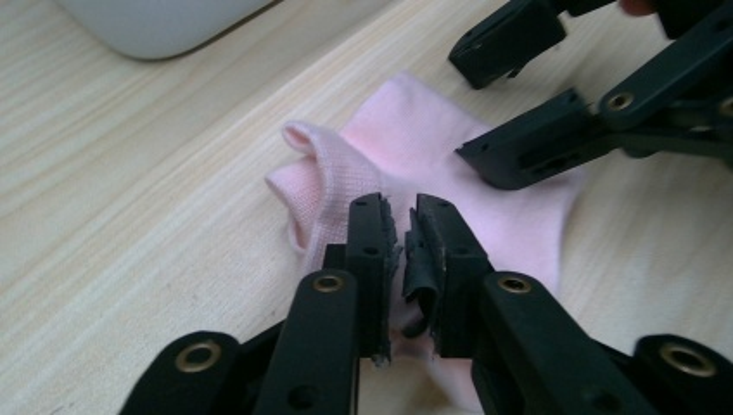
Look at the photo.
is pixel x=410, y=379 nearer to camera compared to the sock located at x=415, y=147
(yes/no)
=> yes
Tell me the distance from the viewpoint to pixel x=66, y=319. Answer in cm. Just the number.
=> 11.6
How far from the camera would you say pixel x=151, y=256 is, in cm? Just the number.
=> 12.6
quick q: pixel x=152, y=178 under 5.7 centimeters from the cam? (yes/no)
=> no
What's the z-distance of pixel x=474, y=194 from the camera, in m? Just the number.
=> 0.129
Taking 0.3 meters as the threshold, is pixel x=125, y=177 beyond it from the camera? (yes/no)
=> no
